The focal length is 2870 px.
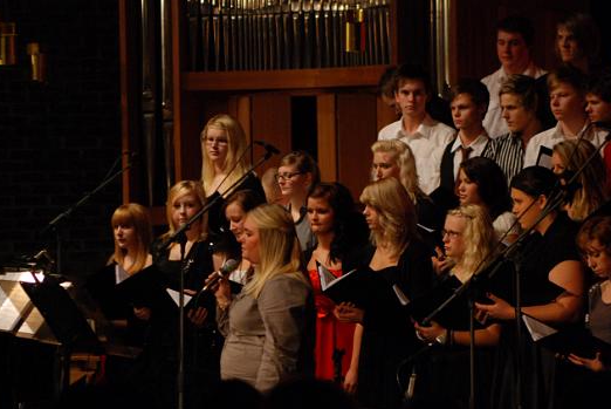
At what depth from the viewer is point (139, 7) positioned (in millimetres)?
18424

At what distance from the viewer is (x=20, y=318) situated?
1136 cm

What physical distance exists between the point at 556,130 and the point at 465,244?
1597mm

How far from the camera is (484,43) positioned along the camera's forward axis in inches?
669

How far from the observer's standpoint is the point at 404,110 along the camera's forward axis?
14.5 metres

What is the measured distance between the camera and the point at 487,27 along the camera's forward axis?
16936 millimetres

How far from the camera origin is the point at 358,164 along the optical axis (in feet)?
59.8

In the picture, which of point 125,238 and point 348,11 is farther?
point 348,11

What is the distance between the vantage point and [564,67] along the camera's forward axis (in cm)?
1273

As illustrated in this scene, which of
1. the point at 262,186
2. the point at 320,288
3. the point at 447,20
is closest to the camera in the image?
the point at 320,288

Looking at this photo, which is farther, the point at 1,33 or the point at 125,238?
the point at 1,33

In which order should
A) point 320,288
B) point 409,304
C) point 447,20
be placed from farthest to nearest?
point 447,20 > point 320,288 > point 409,304

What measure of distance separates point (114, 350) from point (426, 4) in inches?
234

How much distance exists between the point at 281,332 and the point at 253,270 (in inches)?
53.4

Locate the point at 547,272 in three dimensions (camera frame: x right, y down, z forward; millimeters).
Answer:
(946, 266, 11247)

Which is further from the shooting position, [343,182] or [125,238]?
[343,182]

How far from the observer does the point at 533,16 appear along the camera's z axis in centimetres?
1702

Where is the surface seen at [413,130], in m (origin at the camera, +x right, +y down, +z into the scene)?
(0.55, -0.37, 14.53)

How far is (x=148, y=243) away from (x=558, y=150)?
2489 mm

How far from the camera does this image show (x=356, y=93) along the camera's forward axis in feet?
59.5

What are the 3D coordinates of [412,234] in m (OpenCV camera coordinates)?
(0.45, 0.13, 12.00)

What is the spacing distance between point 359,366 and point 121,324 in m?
1.51

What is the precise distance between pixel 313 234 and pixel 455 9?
385 cm
